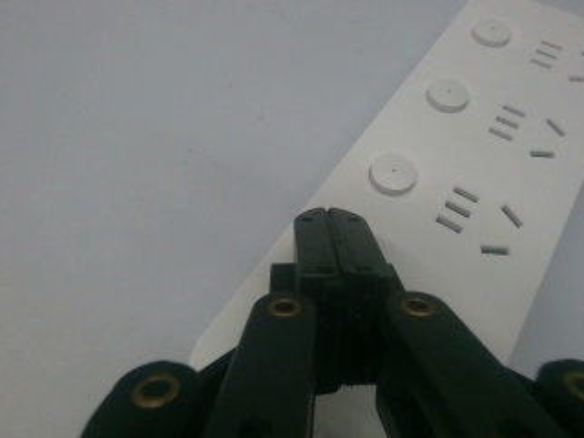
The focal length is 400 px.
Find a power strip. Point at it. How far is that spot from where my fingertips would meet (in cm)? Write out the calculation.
Where the fingertips would meet: pixel (313, 242), depth ~ 11.2 cm
Power strip: pixel (458, 174), depth ~ 13.0 cm
Forward = object depth - fingertip depth = 13.0 - 11.2 = 1.8 cm
Right of the fingertips ~ 4.9 cm
Down from the fingertips ~ -2.1 cm
Straight-line distance = sqrt(forward**2 + right**2 + down**2) = sqrt(1.8**2 + 4.9**2 + (-2.1)**2) = 5.6 cm
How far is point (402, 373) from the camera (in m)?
0.063
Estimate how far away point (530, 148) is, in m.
0.134
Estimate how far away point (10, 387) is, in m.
0.124
